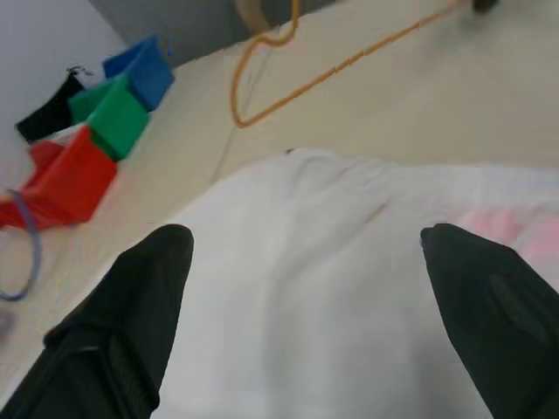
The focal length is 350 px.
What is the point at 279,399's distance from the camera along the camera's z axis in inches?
7.58

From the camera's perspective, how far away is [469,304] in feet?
0.244

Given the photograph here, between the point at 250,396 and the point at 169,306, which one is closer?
the point at 169,306

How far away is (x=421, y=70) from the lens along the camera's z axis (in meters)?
0.327

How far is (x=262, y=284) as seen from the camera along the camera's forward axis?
0.245m

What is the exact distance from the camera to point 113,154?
20.41 inches

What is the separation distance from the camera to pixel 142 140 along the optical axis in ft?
1.777

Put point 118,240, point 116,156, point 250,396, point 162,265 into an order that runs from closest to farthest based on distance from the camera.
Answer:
point 162,265 < point 250,396 < point 118,240 < point 116,156

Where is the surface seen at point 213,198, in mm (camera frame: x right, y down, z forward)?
(-55, -11, 293)

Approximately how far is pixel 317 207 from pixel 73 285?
0.294 m

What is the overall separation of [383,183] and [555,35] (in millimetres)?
199

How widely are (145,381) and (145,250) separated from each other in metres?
0.028

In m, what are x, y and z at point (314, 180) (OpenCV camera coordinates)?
(0.028, -0.024, 0.266)

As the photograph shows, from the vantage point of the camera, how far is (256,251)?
259 mm

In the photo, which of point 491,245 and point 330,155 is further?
point 330,155

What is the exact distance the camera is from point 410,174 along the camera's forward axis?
0.792 ft

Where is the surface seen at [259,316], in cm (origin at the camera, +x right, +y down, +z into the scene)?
(-1.2, 7.1, 23.2)

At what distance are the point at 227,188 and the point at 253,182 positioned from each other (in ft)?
0.079

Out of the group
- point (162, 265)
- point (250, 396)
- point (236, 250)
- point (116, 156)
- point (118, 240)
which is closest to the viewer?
point (162, 265)

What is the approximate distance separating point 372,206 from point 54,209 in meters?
0.393

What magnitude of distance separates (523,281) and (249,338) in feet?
0.616

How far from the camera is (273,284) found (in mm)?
240

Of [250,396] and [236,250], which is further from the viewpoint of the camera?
[236,250]
